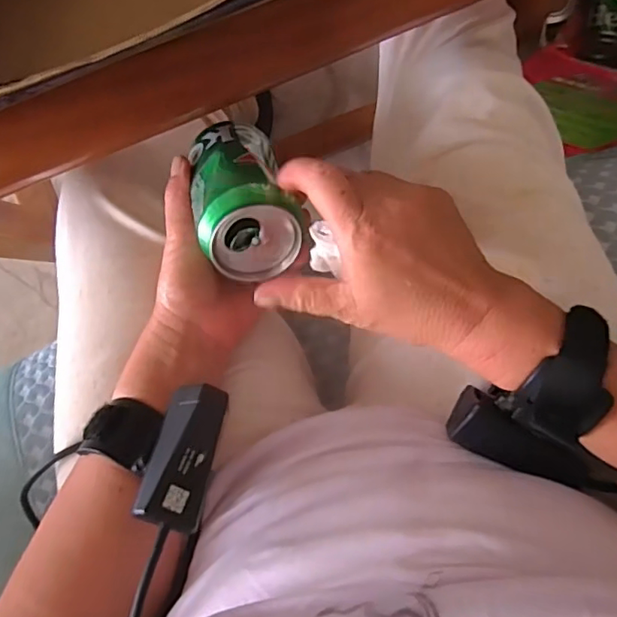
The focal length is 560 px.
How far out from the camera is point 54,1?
1.034 ft

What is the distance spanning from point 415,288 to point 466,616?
14.1cm

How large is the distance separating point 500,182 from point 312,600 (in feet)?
0.85

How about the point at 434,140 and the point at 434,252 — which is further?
the point at 434,140

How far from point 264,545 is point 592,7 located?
80.6 centimetres

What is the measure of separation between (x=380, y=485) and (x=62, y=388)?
0.23 m

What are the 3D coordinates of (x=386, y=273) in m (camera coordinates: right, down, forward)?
(0.039, -0.019, 0.281)

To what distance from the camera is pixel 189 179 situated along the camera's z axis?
1.159 ft

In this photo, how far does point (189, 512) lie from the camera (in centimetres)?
28.9

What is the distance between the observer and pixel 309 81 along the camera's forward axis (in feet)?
2.55

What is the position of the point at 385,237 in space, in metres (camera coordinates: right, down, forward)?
(0.038, -0.037, 0.276)

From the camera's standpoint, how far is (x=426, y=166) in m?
0.37

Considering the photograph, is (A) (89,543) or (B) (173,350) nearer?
(A) (89,543)

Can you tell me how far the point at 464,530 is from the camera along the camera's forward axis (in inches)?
10.44

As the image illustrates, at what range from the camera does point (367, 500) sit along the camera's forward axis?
0.30 metres

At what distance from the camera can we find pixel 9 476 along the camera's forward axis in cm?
42.0

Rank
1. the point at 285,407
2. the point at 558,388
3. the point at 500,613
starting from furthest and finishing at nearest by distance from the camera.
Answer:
the point at 285,407, the point at 558,388, the point at 500,613

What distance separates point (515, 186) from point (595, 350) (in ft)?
0.39

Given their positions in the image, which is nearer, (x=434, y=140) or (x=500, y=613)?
(x=500, y=613)

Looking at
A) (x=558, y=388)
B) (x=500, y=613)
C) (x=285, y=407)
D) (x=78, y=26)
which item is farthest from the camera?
(x=285, y=407)

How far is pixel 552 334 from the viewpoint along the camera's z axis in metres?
0.28

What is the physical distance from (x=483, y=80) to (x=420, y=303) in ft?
0.59

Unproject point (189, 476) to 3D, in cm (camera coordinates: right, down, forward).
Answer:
(-6.2, 8.4, 29.0)
